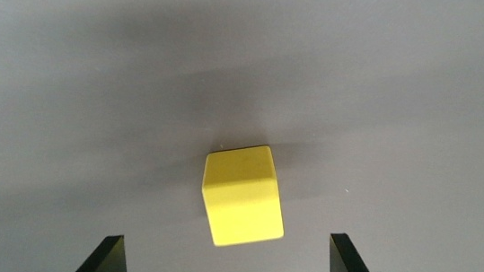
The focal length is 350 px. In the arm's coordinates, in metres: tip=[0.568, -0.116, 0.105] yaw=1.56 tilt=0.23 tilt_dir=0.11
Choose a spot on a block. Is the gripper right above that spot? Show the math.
Block: pixel (242, 195)
Going straight down, the gripper lands at: (231, 141)
Offset right in the image ~ 0.007 m
Offset up in the image ~ -0.017 m
Image right, in the arm's axes = (cos(yaw), sin(yaw)) = (cos(1.56), sin(1.56)) = (0.011, 1.000)
Image up, in the arm's axes = (-sin(yaw), cos(yaw)) = (-1.000, 0.011)
Move = offset right * image right + offset up * image up = 0.007 * (0.011, 1.000) + (-0.017) * (-1.000, 0.011) = (0.017, 0.007) m
Target = tip + move = (0.568, -0.116) + (0.017, 0.007) = (0.585, -0.109) m
Distance to move = sqrt(0.017**2 + 0.007**2) = 0.018 m
Lined up (within 0.02 m)? 0.018 < 0.02, so yes
